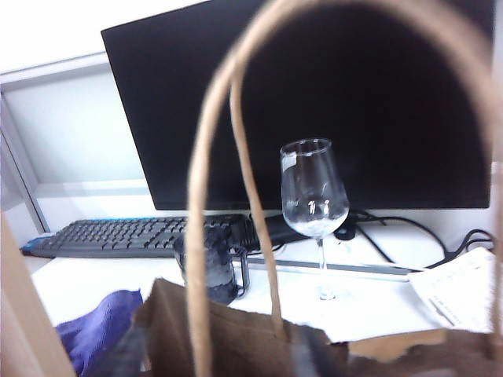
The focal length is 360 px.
Wrist-cam up/down from the tool axis toward the purple cloth at pixel (88, 337): down
remaining gripper advance to the purple cloth at pixel (88, 337): 0.223 m
the purple cloth at pixel (88, 337) L/R of the jaws: left
